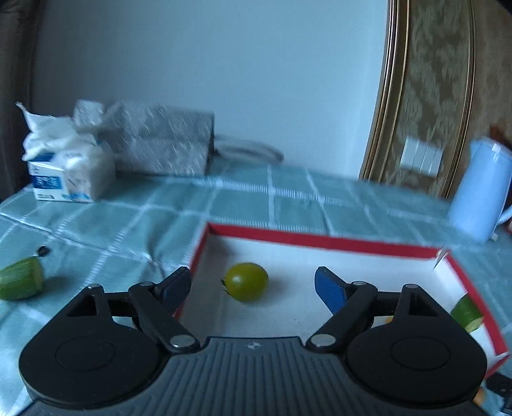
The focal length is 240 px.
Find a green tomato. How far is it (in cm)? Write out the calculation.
Pixel: (246, 282)
Endpoints: (226, 271), (264, 292)
Size in pixels = sqrt((264 - 226)^2 + (292 - 271)^2) = 43 px
Physical size: about 3.6 cm
Depth = focal length * physical size / size in pixels = 240 * 3.6 / 43 = 20.1 cm
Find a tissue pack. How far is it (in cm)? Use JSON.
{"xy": [61, 167], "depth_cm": 26.0}
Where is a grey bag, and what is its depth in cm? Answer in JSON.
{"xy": [166, 140], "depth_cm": 39.9}
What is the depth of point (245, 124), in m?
0.654
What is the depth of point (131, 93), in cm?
60.6
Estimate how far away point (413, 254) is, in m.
0.260
